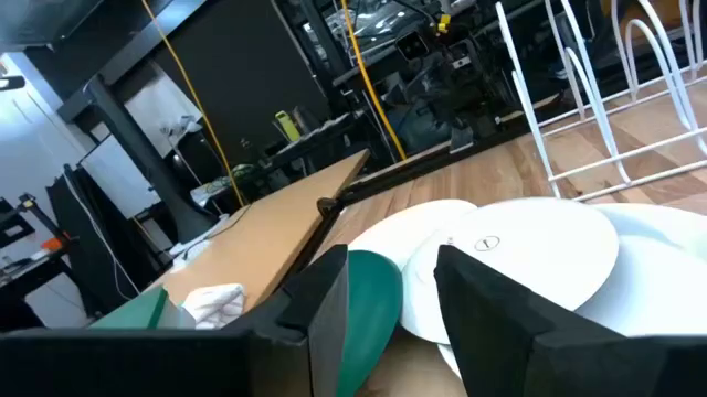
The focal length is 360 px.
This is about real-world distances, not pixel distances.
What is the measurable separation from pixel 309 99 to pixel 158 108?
1.74m

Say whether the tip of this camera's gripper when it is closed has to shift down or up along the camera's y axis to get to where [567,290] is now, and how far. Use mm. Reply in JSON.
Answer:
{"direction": "down", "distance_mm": 48}

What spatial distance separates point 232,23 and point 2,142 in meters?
2.41

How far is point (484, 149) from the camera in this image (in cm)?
72.0

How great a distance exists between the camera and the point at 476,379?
0.08 metres

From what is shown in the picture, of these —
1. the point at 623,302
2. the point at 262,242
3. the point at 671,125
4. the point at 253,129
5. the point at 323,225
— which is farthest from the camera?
the point at 253,129

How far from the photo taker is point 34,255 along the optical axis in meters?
2.68

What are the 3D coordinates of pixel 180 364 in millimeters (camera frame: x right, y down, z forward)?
(-17, 16, 35)

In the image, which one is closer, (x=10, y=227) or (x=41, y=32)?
(x=10, y=227)

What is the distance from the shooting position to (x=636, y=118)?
0.52 metres

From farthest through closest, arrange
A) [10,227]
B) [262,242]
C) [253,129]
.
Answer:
[253,129], [10,227], [262,242]

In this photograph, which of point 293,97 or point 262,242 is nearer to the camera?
point 262,242

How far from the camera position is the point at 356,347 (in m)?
0.32

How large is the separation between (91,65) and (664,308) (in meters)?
4.88

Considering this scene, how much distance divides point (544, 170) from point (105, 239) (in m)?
4.05

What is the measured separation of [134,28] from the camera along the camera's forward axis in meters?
3.52

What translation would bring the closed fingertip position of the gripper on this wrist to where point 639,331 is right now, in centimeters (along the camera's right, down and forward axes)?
(18.6, 7.1, 13.6)

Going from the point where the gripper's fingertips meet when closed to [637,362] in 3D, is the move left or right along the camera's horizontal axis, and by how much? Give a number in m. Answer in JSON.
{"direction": "right", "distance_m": 0.021}

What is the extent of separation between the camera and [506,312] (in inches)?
2.58

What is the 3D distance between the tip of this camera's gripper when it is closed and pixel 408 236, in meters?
0.45

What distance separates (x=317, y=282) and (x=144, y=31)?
170.76 inches

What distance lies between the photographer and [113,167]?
3997mm

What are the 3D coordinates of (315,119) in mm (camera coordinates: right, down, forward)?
(-309, -619, 2683)

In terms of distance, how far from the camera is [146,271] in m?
3.75

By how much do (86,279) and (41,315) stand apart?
19.77 inches

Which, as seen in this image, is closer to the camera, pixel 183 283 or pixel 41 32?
pixel 183 283

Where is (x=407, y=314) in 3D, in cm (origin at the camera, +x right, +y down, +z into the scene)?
(4.8, 10.7, 34.0)
